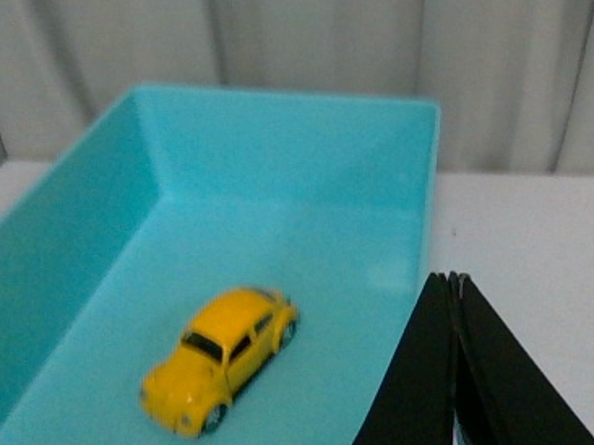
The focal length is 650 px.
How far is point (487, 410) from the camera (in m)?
0.071
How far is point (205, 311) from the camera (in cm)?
37.5
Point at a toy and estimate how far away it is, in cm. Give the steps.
Position in the image: (245, 325)
Edges: (161, 424), (273, 291)
Apparent span = sqrt((273 - 161)^2 + (424 - 291)^2) = 174 px
Physical span: about 9.4 cm
Depth = focal length * physical span / apparent span = 650 * 9.4 / 174 = 35.1 cm
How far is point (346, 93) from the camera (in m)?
0.541
